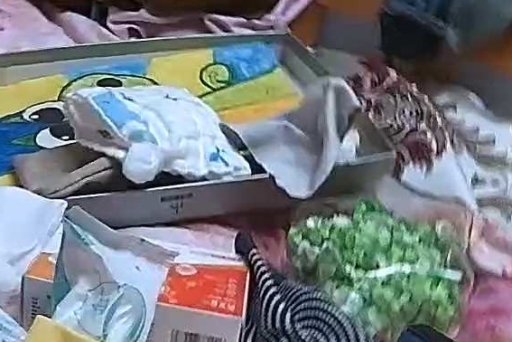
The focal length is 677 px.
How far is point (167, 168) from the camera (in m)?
0.48
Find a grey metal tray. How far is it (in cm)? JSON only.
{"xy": [180, 206], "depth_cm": 49.5}
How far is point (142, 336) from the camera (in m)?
0.34
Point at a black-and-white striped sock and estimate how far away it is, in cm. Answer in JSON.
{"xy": [315, 332], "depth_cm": 38.5}
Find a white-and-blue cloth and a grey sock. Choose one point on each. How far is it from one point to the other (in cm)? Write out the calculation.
White-and-blue cloth: pixel (162, 133), depth: about 48.3 cm
Grey sock: pixel (306, 146), depth: about 50.6 cm
Difference across the image: about 10.9 cm
Depth difference = 50.6 - 48.3 = 2.3 cm
Straight-line distance = sqrt(difference across the image^2 + depth difference^2) = sqrt(10.9^2 + 2.3^2) = 11.1 cm
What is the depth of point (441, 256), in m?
0.45
